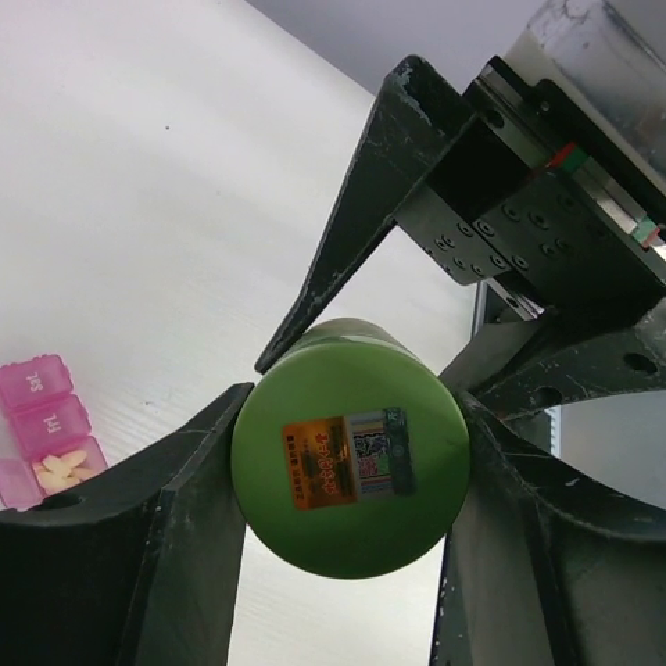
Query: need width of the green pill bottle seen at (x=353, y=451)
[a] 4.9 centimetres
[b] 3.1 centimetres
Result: a
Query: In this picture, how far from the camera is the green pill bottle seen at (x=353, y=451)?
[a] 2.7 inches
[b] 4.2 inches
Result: b
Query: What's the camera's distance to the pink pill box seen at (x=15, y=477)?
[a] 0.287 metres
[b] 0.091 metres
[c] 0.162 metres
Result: a
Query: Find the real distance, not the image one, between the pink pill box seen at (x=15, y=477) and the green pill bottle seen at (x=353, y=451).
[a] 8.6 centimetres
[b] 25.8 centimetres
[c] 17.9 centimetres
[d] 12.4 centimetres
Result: b
